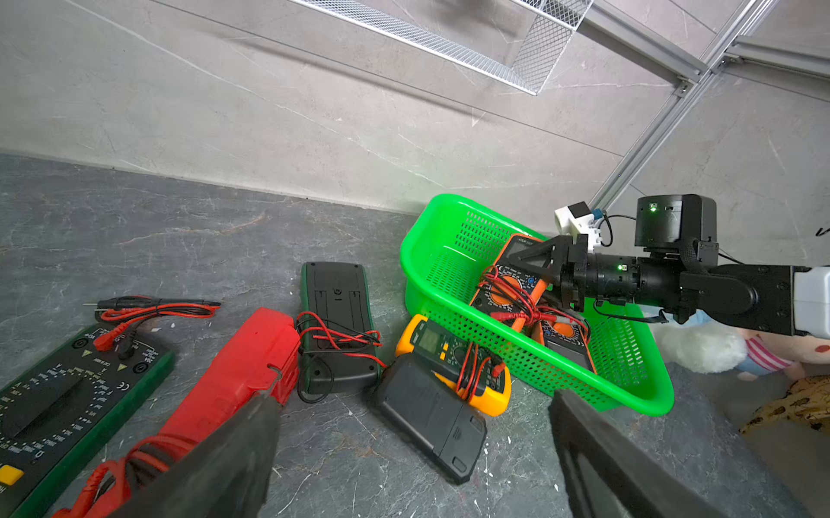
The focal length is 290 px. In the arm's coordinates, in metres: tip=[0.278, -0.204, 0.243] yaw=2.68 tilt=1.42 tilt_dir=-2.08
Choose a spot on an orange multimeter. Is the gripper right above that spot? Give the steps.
Orange multimeter: pixel (509, 286)
Spot straight below the gripper: below the picture
Error right in the picture ≈ 0.192 m
Error up in the picture ≈ 0.262 m
Picture right, in the arm's axes = (cos(yaw), sin(yaw)) = (cos(2.68), sin(2.68)) = (-0.895, 0.445)
Picture up, in the arm's axes = (-sin(yaw), cos(yaw)) = (-0.445, -0.895)
Move = error right * picture right + error up * picture up = 0.192 * (-0.895, 0.445) + 0.262 * (-0.445, -0.895) = (-0.288, -0.149) m
New position = tip + move = (0.278, -0.204) + (-0.288, -0.149) = (-0.010, -0.353) m
Length of the move = sqrt((-0.288)^2 + (-0.149)^2) = 0.324 m
Lined up (within 0.02 m)? 0.324 >= 0.02, so no
